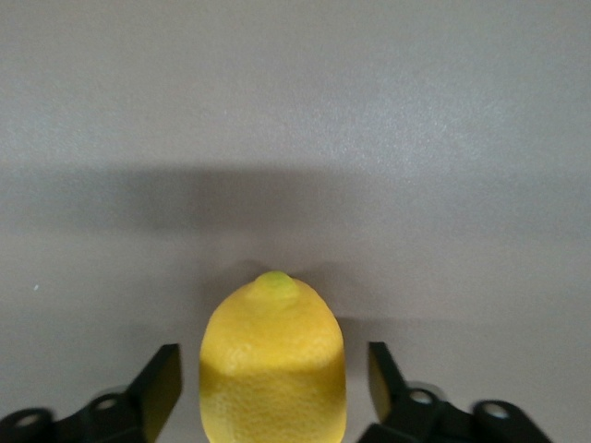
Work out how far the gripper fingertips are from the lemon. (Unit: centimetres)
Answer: 3.9 cm
